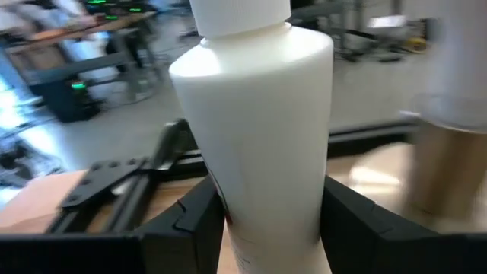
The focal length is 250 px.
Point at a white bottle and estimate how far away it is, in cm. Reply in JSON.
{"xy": [255, 114], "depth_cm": 6.3}
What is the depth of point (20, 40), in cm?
269.4
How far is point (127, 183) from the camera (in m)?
0.221
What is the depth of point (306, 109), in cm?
6.5
